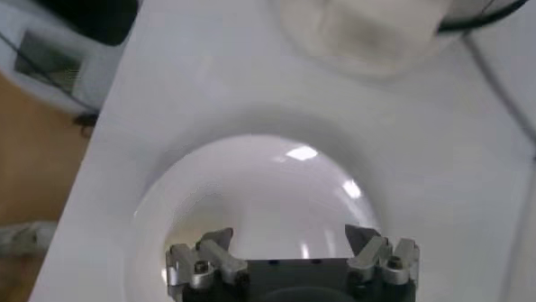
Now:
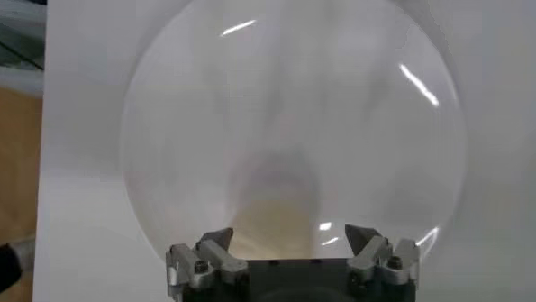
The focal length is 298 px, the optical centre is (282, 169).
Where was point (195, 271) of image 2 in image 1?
on the gripper
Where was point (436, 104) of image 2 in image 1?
hidden
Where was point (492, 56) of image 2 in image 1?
[418, 224]
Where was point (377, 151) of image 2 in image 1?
hidden
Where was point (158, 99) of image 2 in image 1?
[164, 205]
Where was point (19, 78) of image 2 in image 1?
[40, 89]
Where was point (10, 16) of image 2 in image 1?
[52, 39]
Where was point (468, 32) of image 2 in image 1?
[405, 203]
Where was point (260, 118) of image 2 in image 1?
[237, 233]
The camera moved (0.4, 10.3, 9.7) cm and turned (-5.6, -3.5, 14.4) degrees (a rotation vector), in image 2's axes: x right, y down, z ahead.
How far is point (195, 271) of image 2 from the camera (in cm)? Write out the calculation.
Same point in image 1: it moves with the camera, so can't triangulate
Estimated depth ~ 14.1 cm
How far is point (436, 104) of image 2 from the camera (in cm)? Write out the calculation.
Same point in image 1: hidden, so can't triangulate
Estimated depth ~ 28.6 cm
